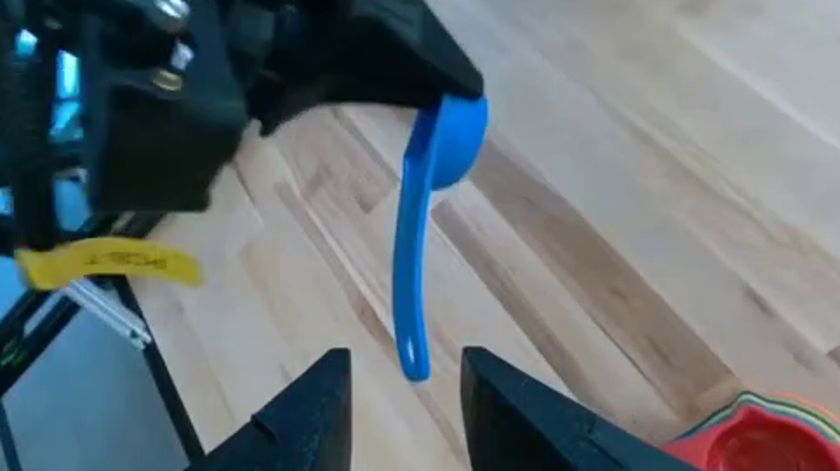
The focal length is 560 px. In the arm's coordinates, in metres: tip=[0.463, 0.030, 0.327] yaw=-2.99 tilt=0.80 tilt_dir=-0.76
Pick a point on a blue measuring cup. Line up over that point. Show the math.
Blue measuring cup: pixel (449, 126)
Going straight down, the gripper lands at: (630, 401)
Offset right in the image ≈ -0.023 m
Offset up in the image ≈ 0.097 m
Image right, in the arm's axes = (cos(yaw), sin(yaw)) = (cos(-2.99), sin(-2.99)) = (-0.989, -0.151)
Image up, in the arm's axes = (-sin(yaw), cos(yaw)) = (0.151, -0.989)
Move = offset right × image right + offset up × image up = -0.023 × (-0.989, -0.151) + 0.097 × (0.151, -0.989) = (0.037, -0.092) m
Target = tip + move = (0.463, 0.030) + (0.037, -0.092) = (0.500, -0.062) m
Distance to move = √(0.037² + (-0.092)²) = 0.099 m
Lined up before the move (within 0.02 m)? 0.099 ≥ 0.02, so no
